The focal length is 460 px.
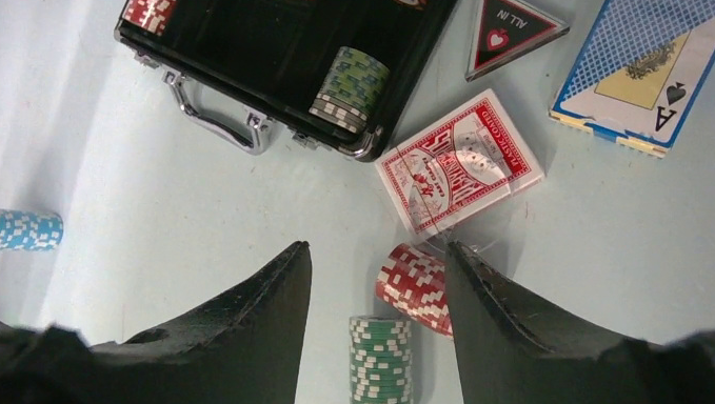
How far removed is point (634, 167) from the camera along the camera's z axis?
25.2cm

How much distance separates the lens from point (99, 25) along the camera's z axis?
0.497 meters

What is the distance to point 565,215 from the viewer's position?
265mm

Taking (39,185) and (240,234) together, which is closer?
(240,234)

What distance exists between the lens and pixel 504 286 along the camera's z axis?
10.0 centimetres

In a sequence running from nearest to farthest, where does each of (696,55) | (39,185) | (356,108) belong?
1. (696,55)
2. (356,108)
3. (39,185)

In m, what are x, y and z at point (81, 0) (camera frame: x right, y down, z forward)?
(-0.312, -0.228, 0.518)

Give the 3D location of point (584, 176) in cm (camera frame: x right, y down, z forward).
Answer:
(13.6, -1.5, 26.3)

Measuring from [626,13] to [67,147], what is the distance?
1.716 feet

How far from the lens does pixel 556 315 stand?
0.274 feet

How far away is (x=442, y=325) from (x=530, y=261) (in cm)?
6.8

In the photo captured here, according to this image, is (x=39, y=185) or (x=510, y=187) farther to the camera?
(x=39, y=185)

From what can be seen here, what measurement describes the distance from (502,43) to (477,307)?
24.2 cm

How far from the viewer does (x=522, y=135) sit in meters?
0.283

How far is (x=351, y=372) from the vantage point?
0.277 metres

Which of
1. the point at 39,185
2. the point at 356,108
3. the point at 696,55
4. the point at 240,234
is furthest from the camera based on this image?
the point at 39,185

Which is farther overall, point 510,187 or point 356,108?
point 356,108

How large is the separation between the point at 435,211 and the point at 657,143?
0.413 feet

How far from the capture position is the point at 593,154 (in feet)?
0.862

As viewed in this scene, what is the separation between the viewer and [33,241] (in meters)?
0.454

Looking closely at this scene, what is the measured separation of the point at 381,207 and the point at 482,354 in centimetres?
23.0

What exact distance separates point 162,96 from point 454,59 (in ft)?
0.926

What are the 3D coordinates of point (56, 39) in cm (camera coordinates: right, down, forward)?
(-34.7, -18.8, 53.0)
